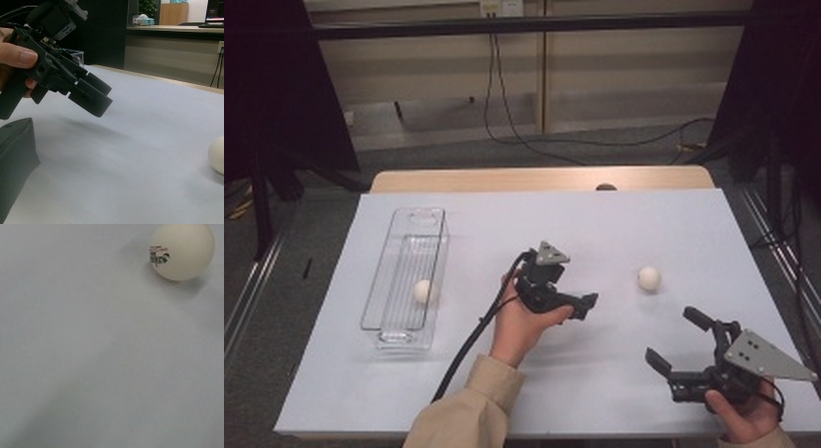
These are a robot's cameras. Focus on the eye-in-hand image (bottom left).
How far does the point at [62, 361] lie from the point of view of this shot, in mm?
165 mm
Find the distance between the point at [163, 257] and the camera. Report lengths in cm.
20.3 cm
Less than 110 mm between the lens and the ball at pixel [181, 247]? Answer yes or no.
no
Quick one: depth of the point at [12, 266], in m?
0.196 m
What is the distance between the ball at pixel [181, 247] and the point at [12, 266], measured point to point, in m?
0.103 m
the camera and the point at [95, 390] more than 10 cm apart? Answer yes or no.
yes
